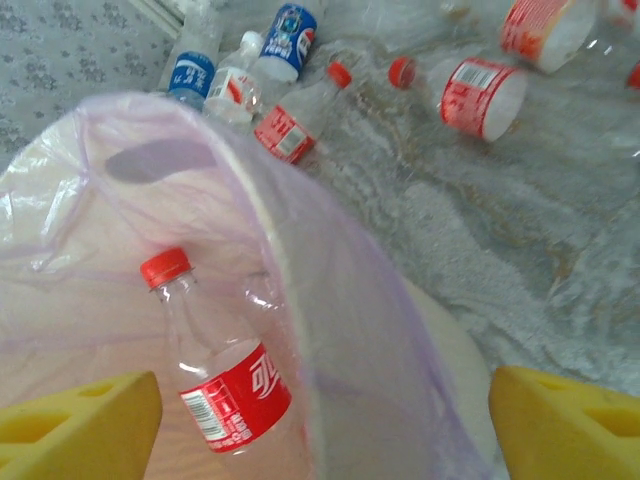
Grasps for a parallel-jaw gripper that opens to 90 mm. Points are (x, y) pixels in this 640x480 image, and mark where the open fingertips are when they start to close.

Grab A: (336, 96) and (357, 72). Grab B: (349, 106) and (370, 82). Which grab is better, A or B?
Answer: A

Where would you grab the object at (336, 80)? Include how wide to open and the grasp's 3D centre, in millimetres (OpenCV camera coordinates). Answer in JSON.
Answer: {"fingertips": [[336, 97], [357, 71]], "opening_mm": 39, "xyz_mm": [31, -189, 471]}

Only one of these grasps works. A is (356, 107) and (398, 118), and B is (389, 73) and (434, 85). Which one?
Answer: B

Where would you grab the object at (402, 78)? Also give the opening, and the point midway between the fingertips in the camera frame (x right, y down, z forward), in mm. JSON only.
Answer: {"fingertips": [[387, 107], [432, 59]], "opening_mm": 67, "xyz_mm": [96, -170, 420]}

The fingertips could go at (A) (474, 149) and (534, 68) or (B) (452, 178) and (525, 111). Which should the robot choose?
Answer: A

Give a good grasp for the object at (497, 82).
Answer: [[433, 135], [491, 58]]

